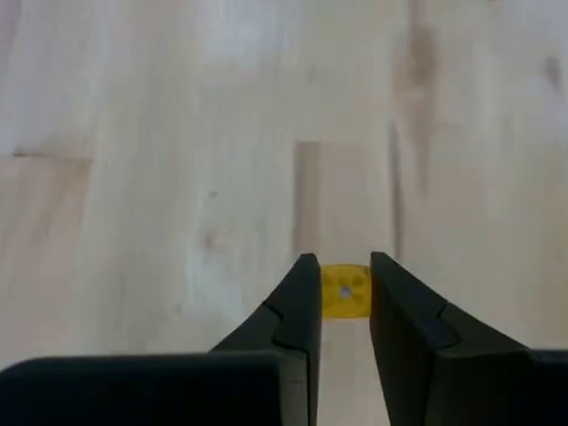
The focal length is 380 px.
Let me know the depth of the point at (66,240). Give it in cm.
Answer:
Approx. 16.7 cm
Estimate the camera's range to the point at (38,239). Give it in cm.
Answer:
Approx. 16.7 cm
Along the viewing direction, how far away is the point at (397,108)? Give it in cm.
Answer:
Approx. 17.8 cm
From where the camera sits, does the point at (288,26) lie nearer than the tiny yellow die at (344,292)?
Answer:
No
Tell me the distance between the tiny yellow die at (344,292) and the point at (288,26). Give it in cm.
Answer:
Approx. 14.1 cm
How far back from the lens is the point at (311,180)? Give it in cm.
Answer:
Approx. 17.2 cm
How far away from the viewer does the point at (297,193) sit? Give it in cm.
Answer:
Approx. 17.0 cm
